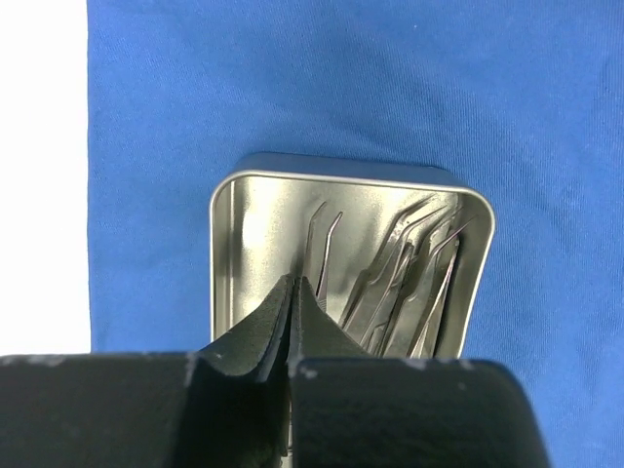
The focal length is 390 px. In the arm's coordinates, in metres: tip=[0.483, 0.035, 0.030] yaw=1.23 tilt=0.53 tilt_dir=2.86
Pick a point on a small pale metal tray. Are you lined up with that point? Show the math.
Small pale metal tray: pixel (263, 205)
Spot straight below the gripper: (298, 272)
Offset right in the image ≈ -0.012 m
Offset up in the image ≈ 0.030 m
Image right, in the arm's axes = (cos(yaw), sin(yaw)) = (cos(1.23), sin(1.23)) = (0.334, 0.942)
Image up, in the arm's axes = (-sin(yaw), cos(yaw)) = (-0.942, 0.334)
Move = offset right × image right + offset up × image up = -0.012 × (0.334, 0.942) + 0.030 × (-0.942, 0.334) = (-0.032, -0.001) m
Goal = tip + move = (0.483, 0.035) + (-0.032, -0.001) = (0.451, 0.034) m
Length of the move = √((-0.032)² + (-0.001)²) = 0.032 m
Lined up (within 0.02 m)? 0.032 ≥ 0.02, so no
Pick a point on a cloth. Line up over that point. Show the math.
Cloth: pixel (499, 93)
Spot straight below the gripper: (298, 272)
Offset right in the image ≈ 0.069 m
Offset up in the image ≈ 0.069 m
Image right, in the arm's axes = (cos(yaw), sin(yaw)) = (cos(1.23), sin(1.23)) = (0.334, 0.942)
Image up, in the arm's axes = (-sin(yaw), cos(yaw)) = (-0.942, 0.334)
Move = offset right × image right + offset up × image up = 0.069 × (0.334, 0.942) + 0.069 × (-0.942, 0.334) = (-0.042, 0.088) m
Goal = tip + move = (0.483, 0.035) + (-0.042, 0.088) = (0.441, 0.123) m
Length of the move = √((-0.042)² + 0.088²) = 0.098 m
Lined up already (within 0.02 m)? 0.098 ≥ 0.02, so no
